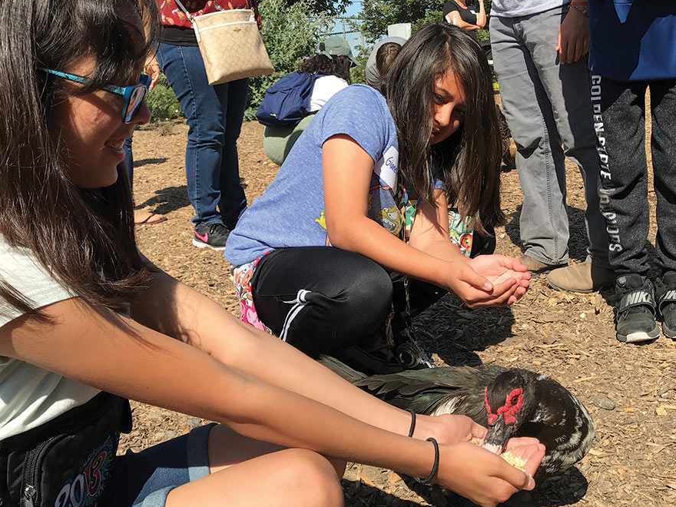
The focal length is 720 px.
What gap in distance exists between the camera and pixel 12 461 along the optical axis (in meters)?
1.41

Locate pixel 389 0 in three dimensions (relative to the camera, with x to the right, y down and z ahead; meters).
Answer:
(2.50, -12.33, 35.44)

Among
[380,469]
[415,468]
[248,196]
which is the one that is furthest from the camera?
[248,196]

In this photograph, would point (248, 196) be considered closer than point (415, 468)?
No

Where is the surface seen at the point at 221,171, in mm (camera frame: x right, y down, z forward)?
(-861, -606, 5416)

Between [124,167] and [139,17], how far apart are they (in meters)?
0.40

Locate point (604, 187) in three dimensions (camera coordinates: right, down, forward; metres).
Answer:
(1.28, -0.32, 3.46)

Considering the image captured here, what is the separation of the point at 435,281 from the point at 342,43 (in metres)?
7.76

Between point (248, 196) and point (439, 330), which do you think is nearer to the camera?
point (439, 330)

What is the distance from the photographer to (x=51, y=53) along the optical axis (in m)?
1.32

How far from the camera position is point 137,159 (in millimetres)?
9319

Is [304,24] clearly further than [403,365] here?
Yes

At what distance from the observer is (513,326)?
12.3ft

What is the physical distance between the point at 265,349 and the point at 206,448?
288 mm

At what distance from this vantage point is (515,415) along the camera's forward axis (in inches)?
83.5

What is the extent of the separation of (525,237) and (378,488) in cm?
220

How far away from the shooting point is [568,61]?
367 centimetres

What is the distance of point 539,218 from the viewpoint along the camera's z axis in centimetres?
416

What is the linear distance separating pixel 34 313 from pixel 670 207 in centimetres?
287

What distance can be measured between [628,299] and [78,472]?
2.73m

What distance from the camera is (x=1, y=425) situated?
1.40m

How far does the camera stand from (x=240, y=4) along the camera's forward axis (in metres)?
4.54

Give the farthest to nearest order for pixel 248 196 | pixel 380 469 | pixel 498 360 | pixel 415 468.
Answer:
pixel 248 196
pixel 498 360
pixel 380 469
pixel 415 468
